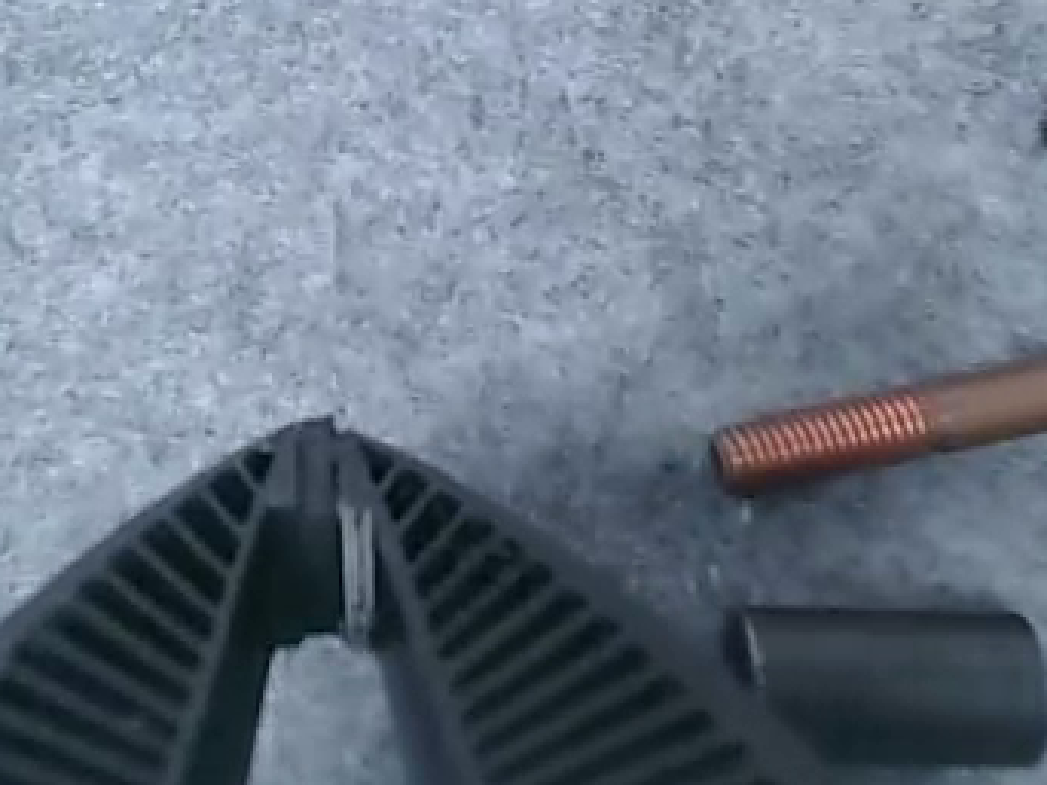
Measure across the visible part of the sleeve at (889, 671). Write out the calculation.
Physical size ≈ 1.7 cm
Endpoints: (888, 765), (890, 609)
Apparent size = sqrt((890 - 888)^2 + (765 - 609)^2) = 156 px
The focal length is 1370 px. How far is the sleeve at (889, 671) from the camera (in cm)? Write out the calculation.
Distance = focal length * physical size / apparent size = 1370 * 1.7 / 156 = 14.9 cm
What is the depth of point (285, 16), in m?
0.225
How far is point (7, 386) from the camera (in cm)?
19.3
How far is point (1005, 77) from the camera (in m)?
0.216
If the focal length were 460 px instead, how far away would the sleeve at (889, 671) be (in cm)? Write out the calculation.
Distance = focal length * physical size / apparent size = 460 * 1.7 / 156 = 5.0 cm
